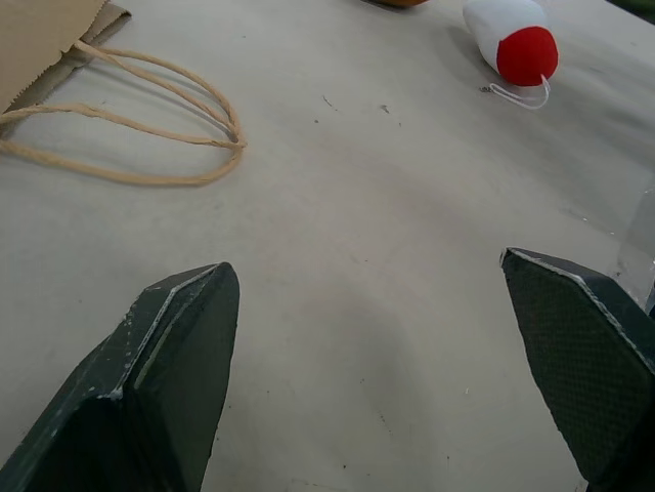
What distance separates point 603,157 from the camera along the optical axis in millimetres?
265

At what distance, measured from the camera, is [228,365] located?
0.089 meters

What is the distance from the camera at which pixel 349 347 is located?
0.131 metres

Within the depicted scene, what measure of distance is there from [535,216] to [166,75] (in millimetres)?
195

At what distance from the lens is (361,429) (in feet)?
0.380

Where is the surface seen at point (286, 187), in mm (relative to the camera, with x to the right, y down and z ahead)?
(-17, -26, 169)

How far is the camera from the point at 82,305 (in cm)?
11.5

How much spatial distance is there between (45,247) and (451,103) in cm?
23.3

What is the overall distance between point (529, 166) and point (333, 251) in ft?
0.487

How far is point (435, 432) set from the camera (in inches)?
4.71

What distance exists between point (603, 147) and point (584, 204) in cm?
8.0

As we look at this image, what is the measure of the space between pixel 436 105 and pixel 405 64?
0.152 ft

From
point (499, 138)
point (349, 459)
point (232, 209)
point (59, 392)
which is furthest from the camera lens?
point (499, 138)

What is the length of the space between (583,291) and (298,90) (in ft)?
0.609

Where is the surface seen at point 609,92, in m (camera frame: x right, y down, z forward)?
(0.237, -0.131, 0.336)

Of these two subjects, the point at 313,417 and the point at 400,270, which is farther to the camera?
the point at 400,270

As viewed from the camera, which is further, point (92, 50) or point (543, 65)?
point (543, 65)

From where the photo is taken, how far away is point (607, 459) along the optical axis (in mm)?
63

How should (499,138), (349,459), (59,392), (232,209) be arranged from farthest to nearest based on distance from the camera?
(499,138), (232,209), (349,459), (59,392)

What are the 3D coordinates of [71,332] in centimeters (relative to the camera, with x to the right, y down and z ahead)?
(-7.0, 2.3, 11.0)

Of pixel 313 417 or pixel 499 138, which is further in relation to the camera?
pixel 499 138

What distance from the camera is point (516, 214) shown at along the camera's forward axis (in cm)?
20.2

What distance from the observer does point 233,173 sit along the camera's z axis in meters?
0.165
